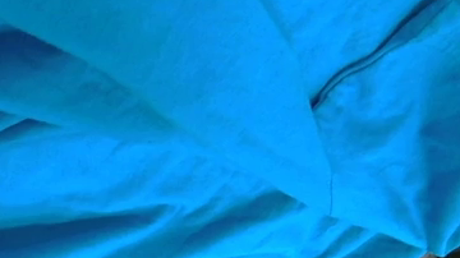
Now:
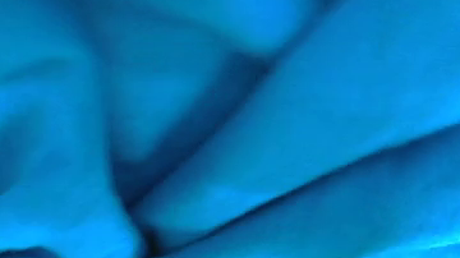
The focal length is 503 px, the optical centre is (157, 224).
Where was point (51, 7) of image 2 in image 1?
out of view
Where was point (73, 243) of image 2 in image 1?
out of view
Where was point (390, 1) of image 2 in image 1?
out of view
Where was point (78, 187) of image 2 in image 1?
out of view
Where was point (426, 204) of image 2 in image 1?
out of view
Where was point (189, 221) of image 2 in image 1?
out of view
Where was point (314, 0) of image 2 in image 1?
out of view
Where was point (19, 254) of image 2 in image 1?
out of view
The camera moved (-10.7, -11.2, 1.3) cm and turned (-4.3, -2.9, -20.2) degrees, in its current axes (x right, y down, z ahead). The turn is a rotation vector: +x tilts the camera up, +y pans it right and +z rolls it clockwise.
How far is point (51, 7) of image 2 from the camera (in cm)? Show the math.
Match in image 1: out of view, so can't triangulate
Estimated depth ≈ 9.1 cm
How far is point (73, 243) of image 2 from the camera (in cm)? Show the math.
Match in image 1: out of view, so can't triangulate
Estimated depth ≈ 11.7 cm
